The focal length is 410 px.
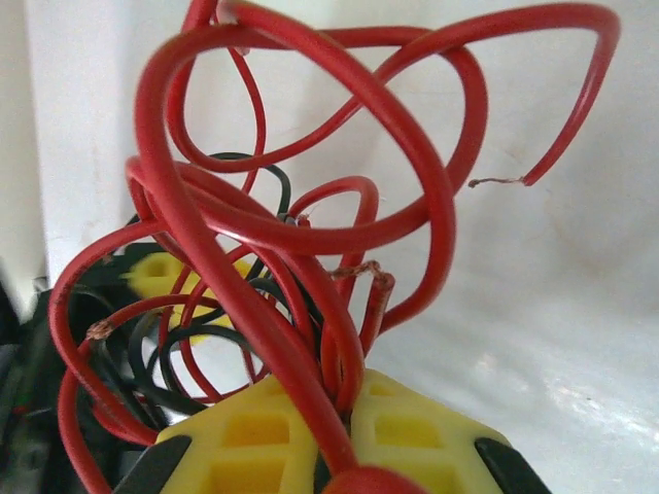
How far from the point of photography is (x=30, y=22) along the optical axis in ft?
1.50

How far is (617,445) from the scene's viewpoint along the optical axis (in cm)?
12.1

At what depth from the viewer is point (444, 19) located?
0.14 metres

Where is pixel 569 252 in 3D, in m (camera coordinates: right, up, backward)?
(0.074, -0.002, -0.123)

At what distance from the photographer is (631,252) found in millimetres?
112

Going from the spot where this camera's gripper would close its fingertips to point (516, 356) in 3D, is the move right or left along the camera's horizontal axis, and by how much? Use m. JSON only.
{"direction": "right", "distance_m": 0.063}

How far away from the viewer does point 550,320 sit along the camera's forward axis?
0.424 ft

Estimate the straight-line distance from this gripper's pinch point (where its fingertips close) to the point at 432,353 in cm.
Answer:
7.8

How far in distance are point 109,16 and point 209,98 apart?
160 mm

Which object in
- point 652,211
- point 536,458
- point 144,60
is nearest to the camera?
point 652,211

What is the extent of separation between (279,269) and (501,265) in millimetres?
92

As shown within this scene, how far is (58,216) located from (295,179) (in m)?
0.42

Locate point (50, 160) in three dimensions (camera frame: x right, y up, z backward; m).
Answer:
(-0.327, 0.103, -0.474)

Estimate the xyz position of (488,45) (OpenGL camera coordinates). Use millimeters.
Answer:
(53, 66, -131)

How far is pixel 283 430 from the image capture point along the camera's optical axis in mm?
72

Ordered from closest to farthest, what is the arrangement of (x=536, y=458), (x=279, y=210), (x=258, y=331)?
(x=258, y=331) < (x=536, y=458) < (x=279, y=210)

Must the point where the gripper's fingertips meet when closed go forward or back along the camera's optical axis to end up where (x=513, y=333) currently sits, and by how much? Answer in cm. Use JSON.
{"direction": "forward", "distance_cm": 4.4}

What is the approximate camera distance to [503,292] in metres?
0.14

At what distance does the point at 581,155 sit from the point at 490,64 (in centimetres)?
4.2

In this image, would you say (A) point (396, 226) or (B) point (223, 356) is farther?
(B) point (223, 356)

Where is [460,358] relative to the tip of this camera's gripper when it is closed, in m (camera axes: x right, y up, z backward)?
(0.049, -0.009, -0.058)

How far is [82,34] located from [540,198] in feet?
1.34

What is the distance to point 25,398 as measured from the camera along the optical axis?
0.469 feet

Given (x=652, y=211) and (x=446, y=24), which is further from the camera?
(x=446, y=24)

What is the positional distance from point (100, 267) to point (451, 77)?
162 millimetres

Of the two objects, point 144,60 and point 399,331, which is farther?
point 144,60

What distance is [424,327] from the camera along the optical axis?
16.1cm
